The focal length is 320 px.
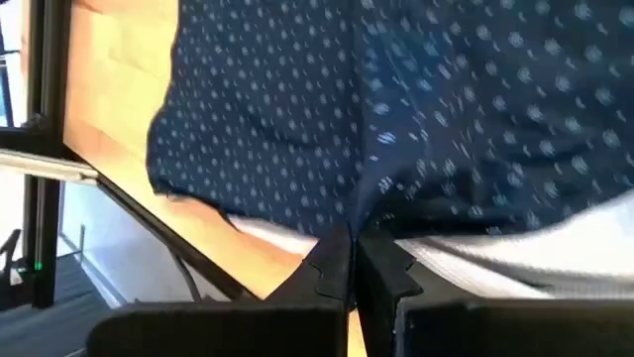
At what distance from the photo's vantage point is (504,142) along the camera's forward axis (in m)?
0.150

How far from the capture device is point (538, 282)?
152mm

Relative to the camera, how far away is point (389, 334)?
0.065m

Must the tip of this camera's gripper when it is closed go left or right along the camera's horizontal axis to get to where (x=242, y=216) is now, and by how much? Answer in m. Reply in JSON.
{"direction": "left", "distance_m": 0.074}

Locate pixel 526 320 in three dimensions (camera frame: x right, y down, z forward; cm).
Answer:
(2.2, 1.5, 3.5)

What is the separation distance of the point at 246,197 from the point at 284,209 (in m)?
0.038

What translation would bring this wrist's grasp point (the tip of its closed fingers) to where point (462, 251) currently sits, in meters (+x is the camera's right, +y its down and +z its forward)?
(0.063, 0.018, 0.058)

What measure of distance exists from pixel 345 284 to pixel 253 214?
7.39 inches

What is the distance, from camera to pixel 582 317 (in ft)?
0.114

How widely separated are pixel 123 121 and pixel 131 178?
6.5 centimetres

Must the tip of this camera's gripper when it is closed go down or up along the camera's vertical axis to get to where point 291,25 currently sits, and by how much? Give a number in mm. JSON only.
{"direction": "up", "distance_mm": 126}

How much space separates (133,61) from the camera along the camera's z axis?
1.130ft

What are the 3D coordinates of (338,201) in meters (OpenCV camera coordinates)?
(0.011, 0.014, 0.207)

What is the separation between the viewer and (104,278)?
2408 millimetres

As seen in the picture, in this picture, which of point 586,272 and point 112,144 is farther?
point 112,144

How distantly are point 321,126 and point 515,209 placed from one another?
0.123 m

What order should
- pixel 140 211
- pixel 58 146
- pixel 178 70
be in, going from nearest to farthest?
pixel 178 70 < pixel 140 211 < pixel 58 146

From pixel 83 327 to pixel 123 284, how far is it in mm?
340

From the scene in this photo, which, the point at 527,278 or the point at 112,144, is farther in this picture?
the point at 112,144

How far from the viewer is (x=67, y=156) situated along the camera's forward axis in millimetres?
454

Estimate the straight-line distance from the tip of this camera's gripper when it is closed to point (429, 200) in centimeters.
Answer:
6.1

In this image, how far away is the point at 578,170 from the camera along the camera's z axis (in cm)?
14.1

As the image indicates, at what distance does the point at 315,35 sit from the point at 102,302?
9.248 ft

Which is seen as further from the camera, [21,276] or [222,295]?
[21,276]

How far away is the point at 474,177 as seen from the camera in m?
0.151

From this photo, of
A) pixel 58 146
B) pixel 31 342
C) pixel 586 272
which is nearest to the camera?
pixel 586 272

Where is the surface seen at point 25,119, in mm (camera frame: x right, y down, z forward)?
(-412, -85, 445)
